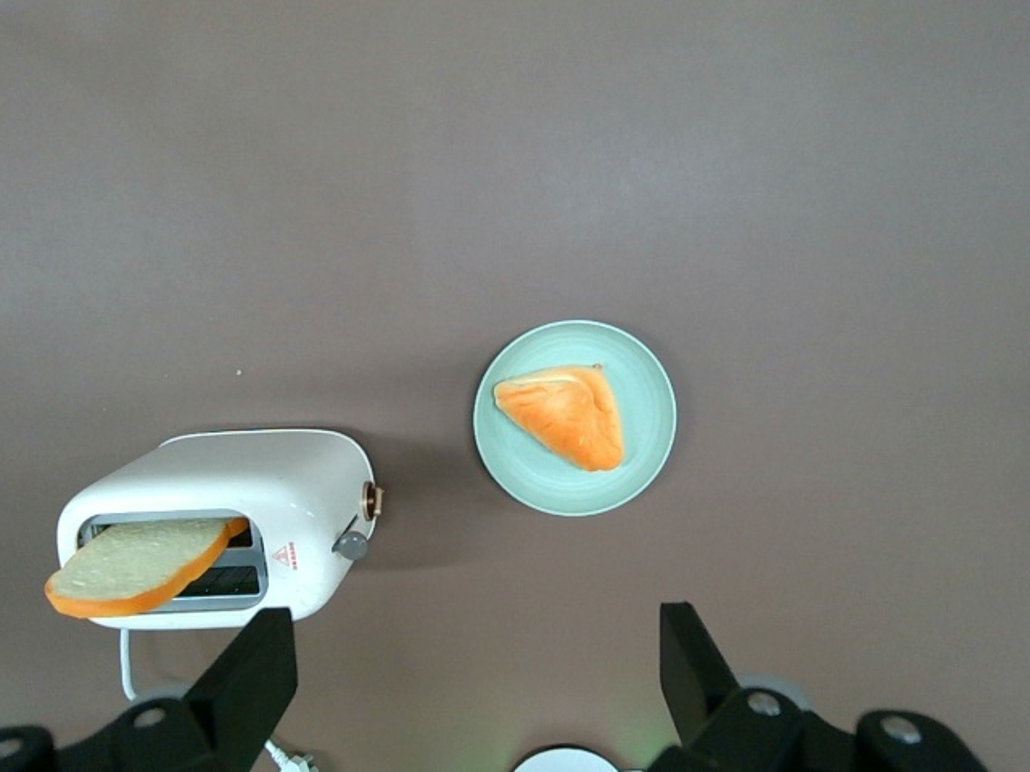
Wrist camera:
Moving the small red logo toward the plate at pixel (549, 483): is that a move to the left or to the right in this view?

right

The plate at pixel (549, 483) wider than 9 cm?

yes

